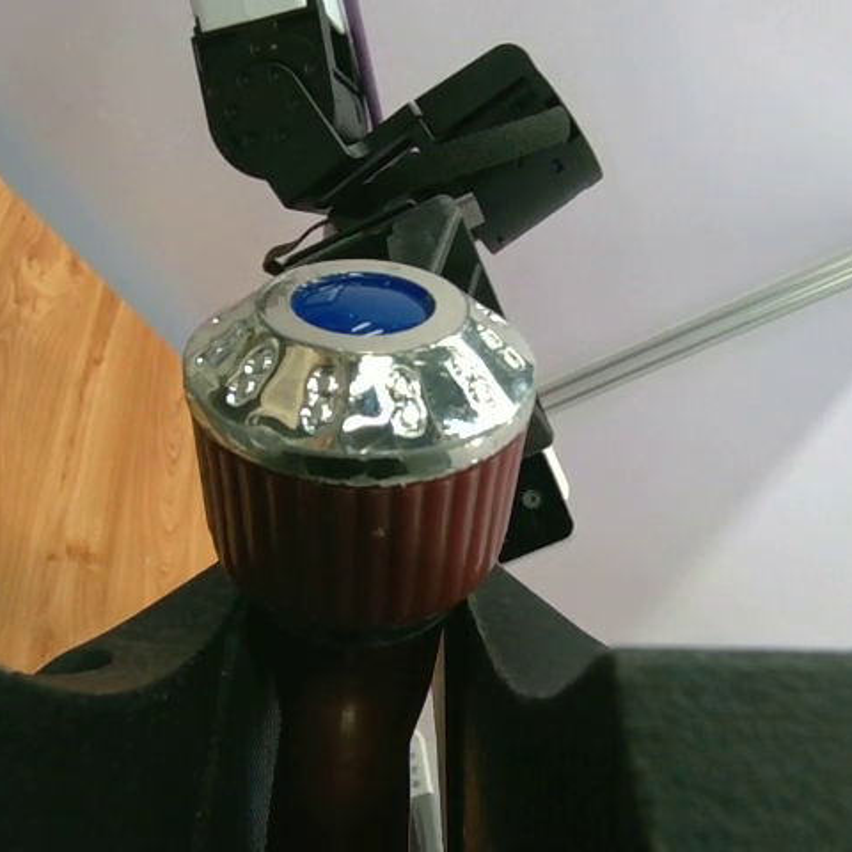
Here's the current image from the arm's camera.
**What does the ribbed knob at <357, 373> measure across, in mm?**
33 millimetres

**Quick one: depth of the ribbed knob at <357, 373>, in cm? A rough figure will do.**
7 centimetres

